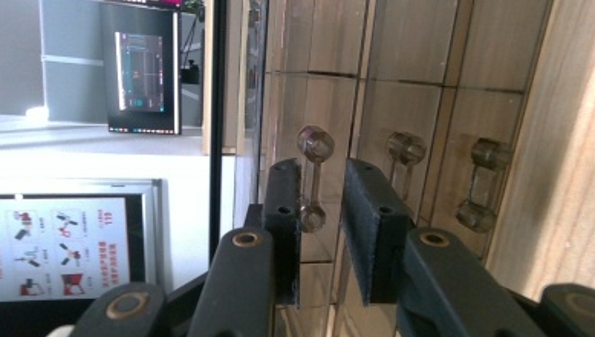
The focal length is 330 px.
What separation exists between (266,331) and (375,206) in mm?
42

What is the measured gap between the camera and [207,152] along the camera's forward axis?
142.0 centimetres

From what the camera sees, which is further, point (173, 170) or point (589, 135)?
point (173, 170)

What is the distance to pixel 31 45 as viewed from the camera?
6.897 ft

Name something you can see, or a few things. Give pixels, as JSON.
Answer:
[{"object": "clear dumbbell-shaped drawer handle", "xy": [314, 175]}]

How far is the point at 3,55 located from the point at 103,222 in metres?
1.612

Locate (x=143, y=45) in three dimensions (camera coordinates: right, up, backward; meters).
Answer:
(-0.791, 0.630, -1.666)

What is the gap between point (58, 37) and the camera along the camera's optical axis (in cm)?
175.6

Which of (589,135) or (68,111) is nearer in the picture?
(589,135)

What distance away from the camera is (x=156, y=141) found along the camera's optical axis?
161.0 centimetres

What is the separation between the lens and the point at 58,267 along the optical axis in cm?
138.9

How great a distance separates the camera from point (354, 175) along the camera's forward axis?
9.7cm

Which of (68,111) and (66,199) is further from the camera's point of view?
(68,111)

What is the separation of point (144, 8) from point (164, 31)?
0.136 meters

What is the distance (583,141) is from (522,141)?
2.2 centimetres

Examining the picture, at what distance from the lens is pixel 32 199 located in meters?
1.299

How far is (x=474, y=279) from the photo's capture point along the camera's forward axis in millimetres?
60

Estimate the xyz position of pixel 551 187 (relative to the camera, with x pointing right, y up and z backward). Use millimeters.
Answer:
(94, -7, -124)
